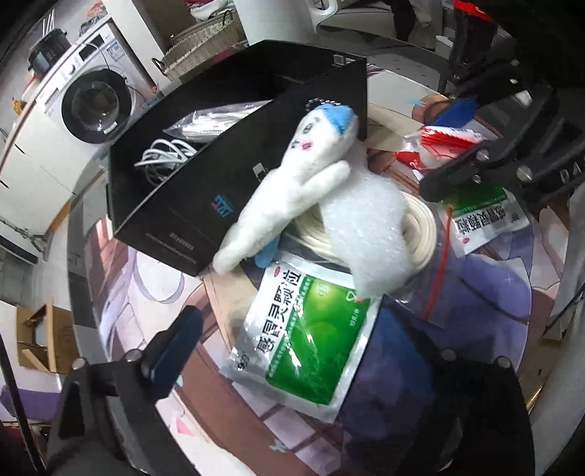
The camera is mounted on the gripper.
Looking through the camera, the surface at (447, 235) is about 12.3 cm away.
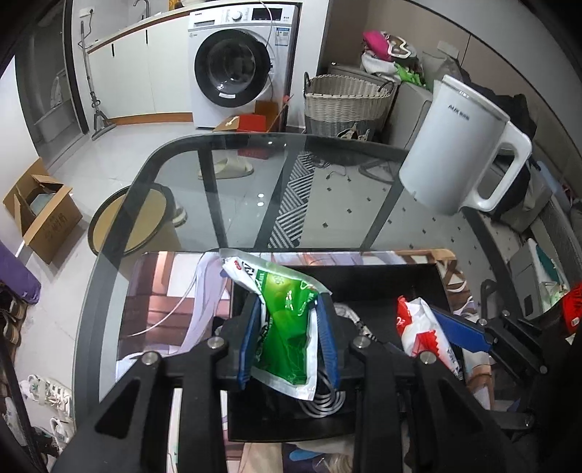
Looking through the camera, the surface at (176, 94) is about 114.4 cm away.
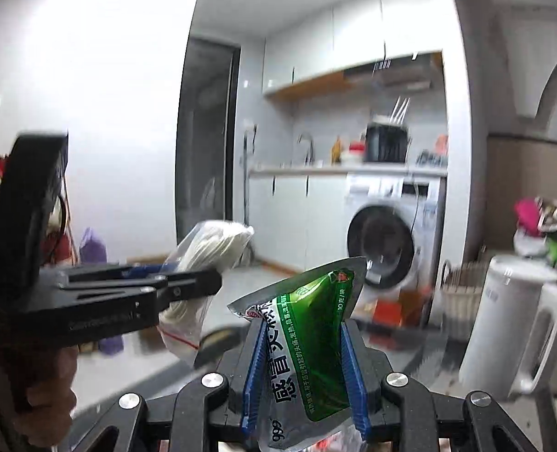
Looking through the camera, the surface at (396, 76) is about 168.8 cm away.
